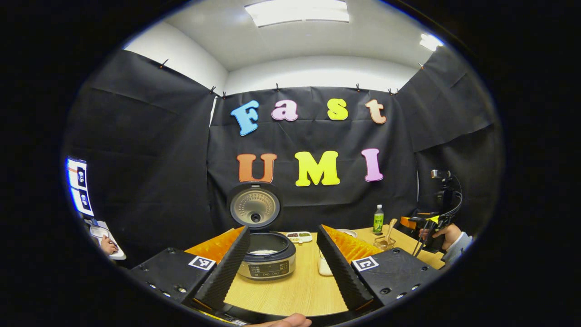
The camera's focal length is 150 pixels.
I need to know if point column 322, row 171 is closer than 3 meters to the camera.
Yes
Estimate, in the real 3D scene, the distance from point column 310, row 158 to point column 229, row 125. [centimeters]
About 79.2 centimeters
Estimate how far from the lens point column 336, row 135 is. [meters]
About 1.154 meters
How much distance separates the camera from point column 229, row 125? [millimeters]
About 1181 millimeters
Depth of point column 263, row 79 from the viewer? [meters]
About 1.685 meters
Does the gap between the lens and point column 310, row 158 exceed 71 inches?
No
